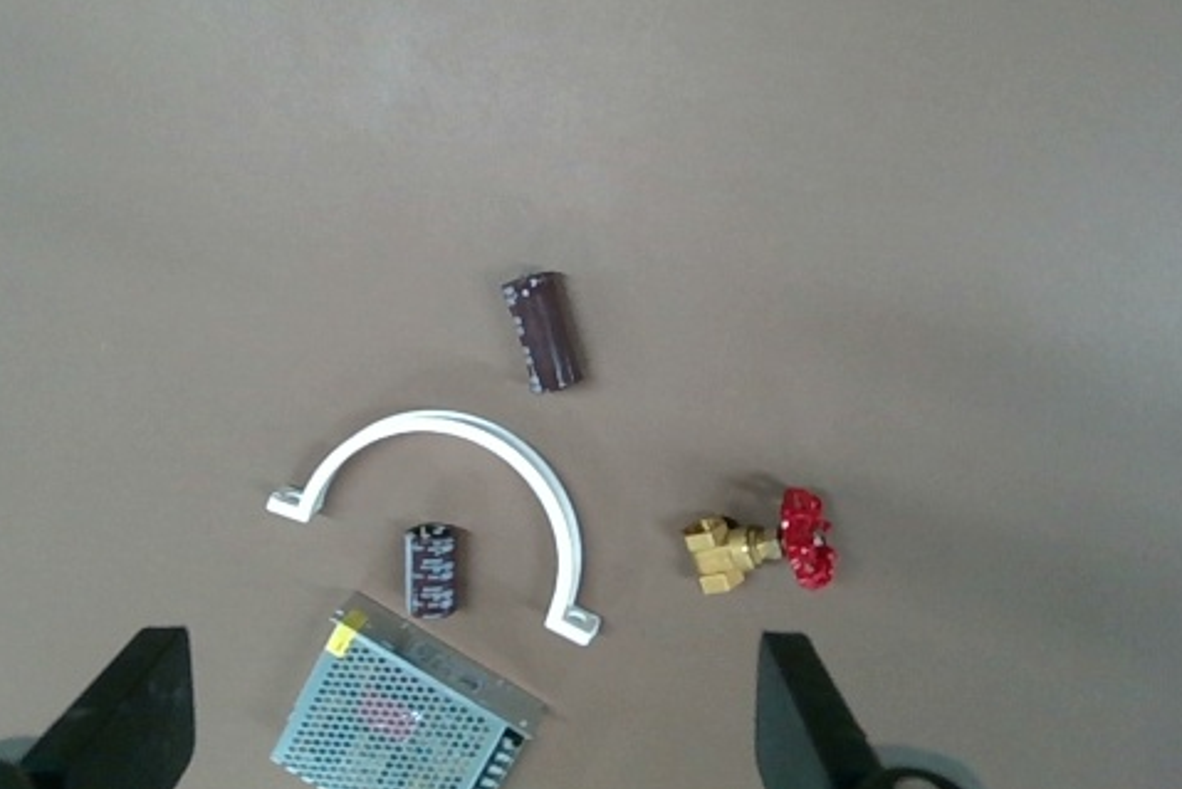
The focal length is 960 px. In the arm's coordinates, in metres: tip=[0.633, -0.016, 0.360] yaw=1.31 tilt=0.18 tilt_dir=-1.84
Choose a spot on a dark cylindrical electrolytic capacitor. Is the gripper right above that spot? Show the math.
Dark cylindrical electrolytic capacitor: at (535, 298)
Going straight down, the gripper lands at: (635, 376)
Offset right in the picture ≈ -0.050 m
Offset up in the picture ≈ 0.045 m
Picture right, in the arm's axes = (cos(yaw), sin(yaw)) = (cos(1.31), sin(1.31)) = (0.258, 0.966)
Picture up, in the arm's axes = (-sin(yaw), cos(yaw)) = (-0.966, 0.258)
Move = offset right · picture right + offset up · picture up = -0.050 · (0.258, 0.966) + 0.045 · (-0.966, 0.258) = (-0.056, -0.037) m
New position = tip + move = (0.633, -0.016) + (-0.056, -0.037) = (0.577, -0.053) m
Length of the move = √((-0.056)² + (-0.037)²) = 0.067 m
Lined up (within 0.02 m)? 0.067 ≥ 0.02, so no
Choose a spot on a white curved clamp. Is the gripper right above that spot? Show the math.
White curved clamp: at (293, 503)
Going straight down, the gripper lands at: (635, 376)
Offset right in the picture ≈ -0.194 m
Offset up in the picture ≈ -0.071 m
Picture right, in the arm's axes = (cos(yaw), sin(yaw)) = (cos(1.31), sin(1.31)) = (0.258, 0.966)
Picture up, in the arm's axes = (-sin(yaw), cos(yaw)) = (-0.966, 0.258)
Move = offset right · picture right + offset up · picture up = -0.194 · (0.258, 0.966) + (-0.071) · (-0.966, 0.258) = (0.019, -0.206) m
New position = tip + move = (0.633, -0.016) + (0.019, -0.206) = (0.652, -0.222) m
Length of the move = √(0.019² + (-0.206)²) = 0.207 m
Lined up (within 0.02 m)? 0.207 ≥ 0.02, so no
